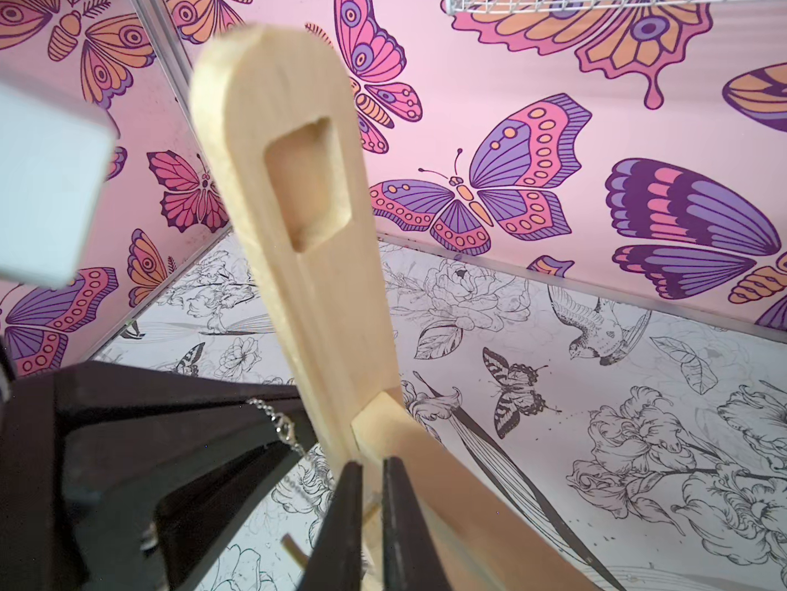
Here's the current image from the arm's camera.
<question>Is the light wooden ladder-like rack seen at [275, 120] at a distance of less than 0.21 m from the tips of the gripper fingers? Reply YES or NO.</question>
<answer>YES.</answer>
